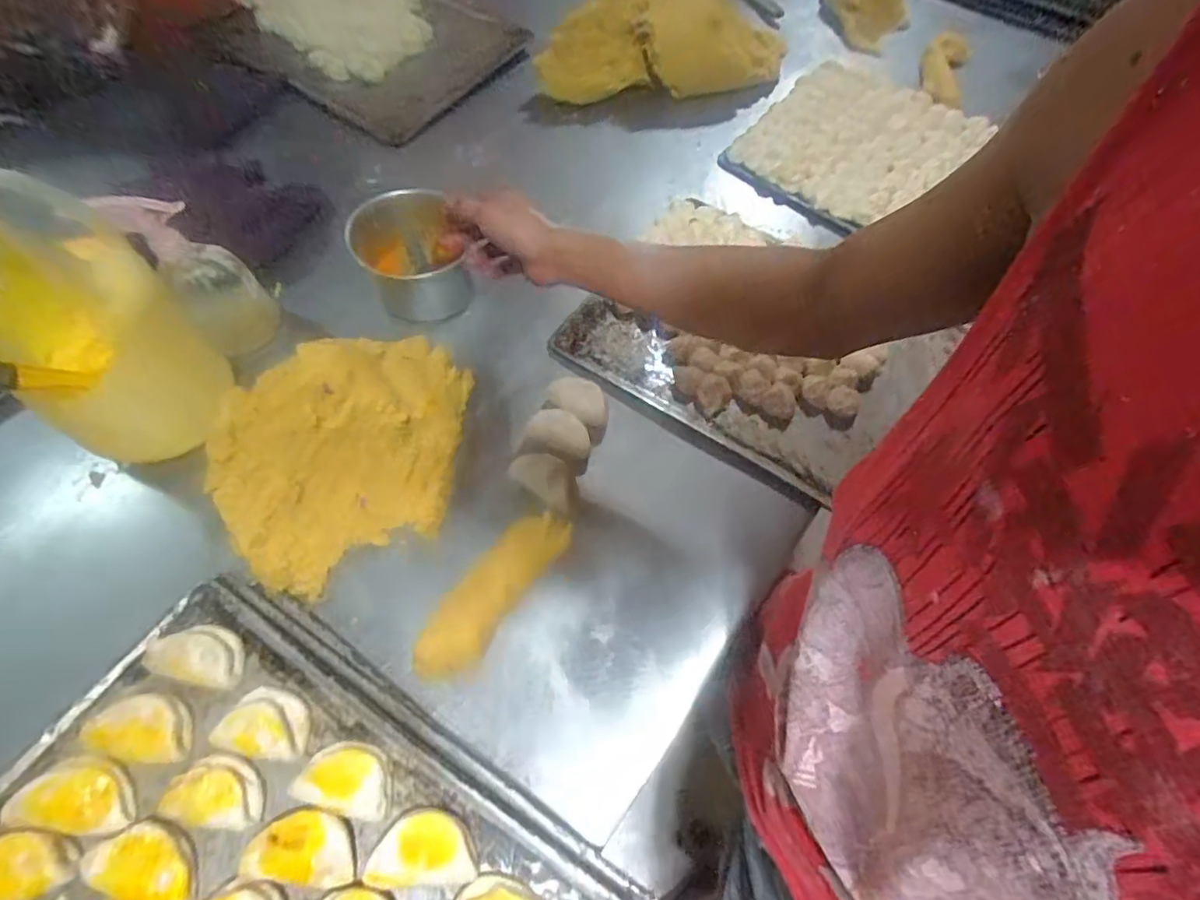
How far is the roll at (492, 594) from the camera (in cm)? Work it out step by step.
Edges: (552, 513), (424, 676)
Physical size ≈ 18.7 cm
Size in the image = √((552 − 424)² + (676 − 513)²) = 207 px
Focal length ≈ 580 px
Distance from the camera = focal length × physical size / size in the image = 580 × 18.7 / 207 = 52.4 cm
